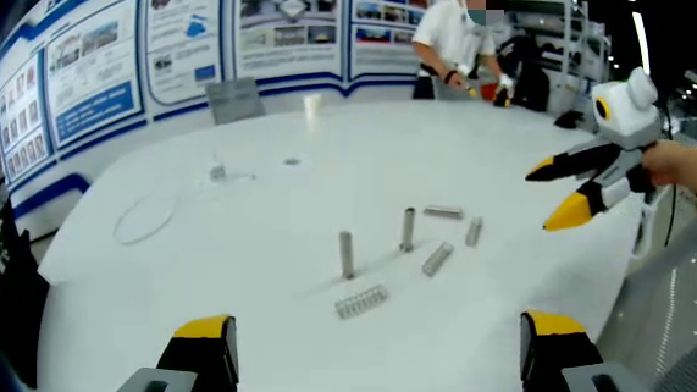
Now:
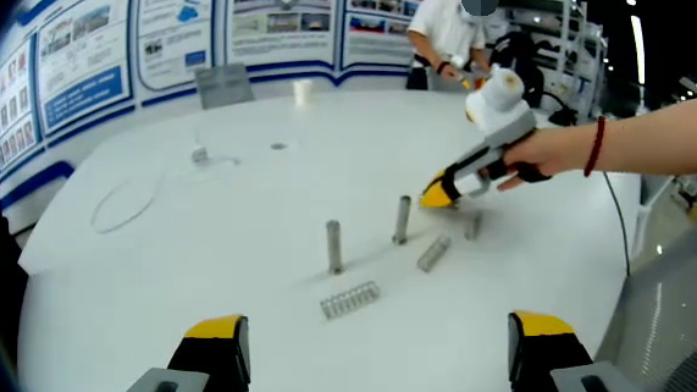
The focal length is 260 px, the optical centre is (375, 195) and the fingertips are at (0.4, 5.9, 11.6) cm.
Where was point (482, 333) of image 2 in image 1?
[484, 331]
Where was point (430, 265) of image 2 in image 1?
[433, 270]
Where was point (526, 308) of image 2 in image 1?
[536, 307]
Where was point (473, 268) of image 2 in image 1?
[474, 271]
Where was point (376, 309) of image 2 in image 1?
[385, 310]
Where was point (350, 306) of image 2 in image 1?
[361, 308]
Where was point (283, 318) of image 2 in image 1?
[300, 319]
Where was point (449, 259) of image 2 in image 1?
[452, 264]
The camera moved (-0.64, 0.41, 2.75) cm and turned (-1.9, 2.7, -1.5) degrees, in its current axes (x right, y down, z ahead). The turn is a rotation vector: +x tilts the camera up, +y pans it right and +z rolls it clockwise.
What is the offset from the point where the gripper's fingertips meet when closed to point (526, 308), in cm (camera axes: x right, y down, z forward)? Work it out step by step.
In image 1: (536, 307)
Lens distortion: too large to triangulate
Depth by eye ~ 21.0 cm
Right of the camera ~ 15.2 cm
Down from the camera ~ 11.2 cm
Offset = (right, down, depth) - fingertips = (15.2, 11.2, 21.0) - (0.4, 5.9, 11.6) = (14.8, 5.3, 9.4) cm
If I closed now, would that point be between the fingertips? no
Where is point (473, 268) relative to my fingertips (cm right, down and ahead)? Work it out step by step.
In image 1: (474, 271)
Lens distortion: small
Corrected for the turn = (474, 271) rotated by (1.9, -2.7, 1.5) degrees = (458, 263)
Disparity in x = 458 - 473 = -15 px
Pixels from centre = 458 - 375 = 83 px
Depth = (focal length * move right - pixels from centre * move ahead) / disparity = (260 * (-0.64) - 83 * 2.75) / (-15) = (-166.4 - 228.25) / (-15) = -394.65 / (-15) = 26.3 cm
Right of the camera ~ 10.7 cm
Down from the camera ~ 7.9 cm
Offset = (right, down, depth) - fingertips = (10.7, 7.9, 26.3) - (0.4, 5.9, 11.6) = (10.3, 2.0, 14.7) cm
If I closed now, would that point be between the fingertips? no
